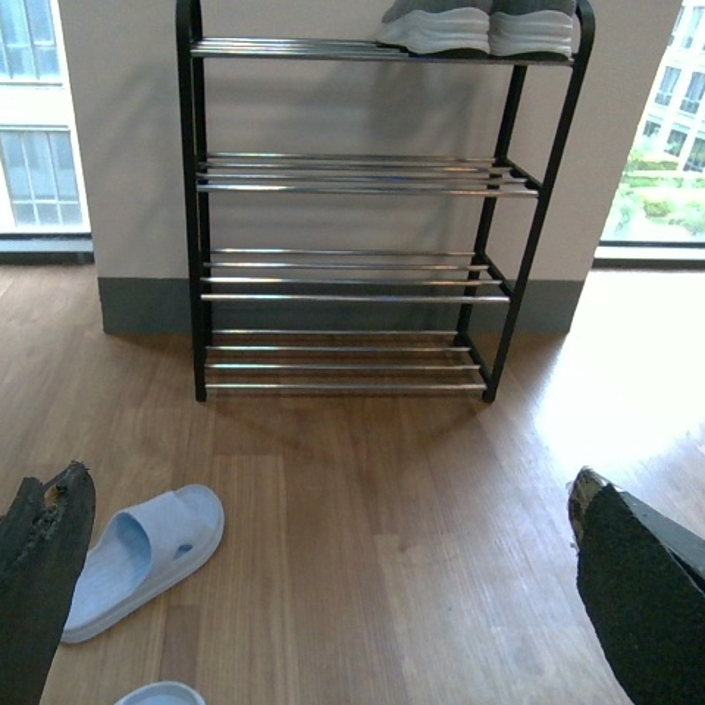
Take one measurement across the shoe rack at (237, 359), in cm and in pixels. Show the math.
Physical size ≈ 50.9 cm
Opposite edges: (185, 200), (550, 200)
Size in the image = 550 - 185 = 365 px
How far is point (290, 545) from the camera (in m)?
0.727
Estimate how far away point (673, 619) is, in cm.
7.5
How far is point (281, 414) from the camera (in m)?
0.939
